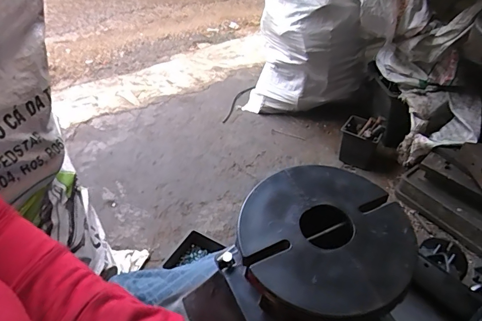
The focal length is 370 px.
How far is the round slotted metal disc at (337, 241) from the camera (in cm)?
25.1
